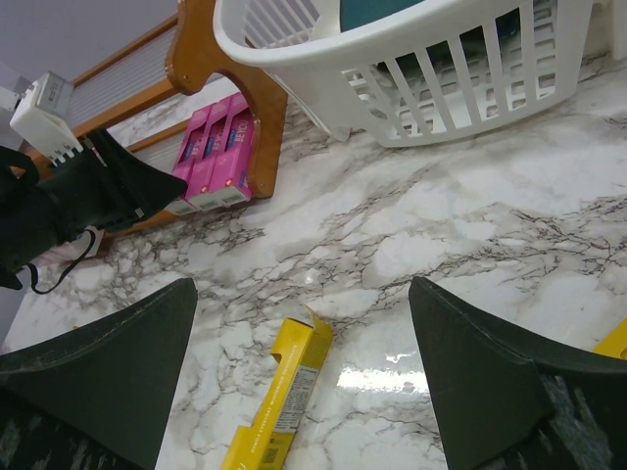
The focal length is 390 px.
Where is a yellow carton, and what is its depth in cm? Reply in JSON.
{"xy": [260, 446], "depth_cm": 29.6}
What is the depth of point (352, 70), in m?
0.289
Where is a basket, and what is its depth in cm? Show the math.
Pixel: (351, 78)
Opposite edges: (266, 73), (577, 73)
Span in the image = 577 - 266 = 311 px
True span ≈ 24.8 cm
Distance = focal length * true span / span in the image = 390 * 24.8 / 311 = 31.1 cm
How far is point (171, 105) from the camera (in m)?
0.719
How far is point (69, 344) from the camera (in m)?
0.085
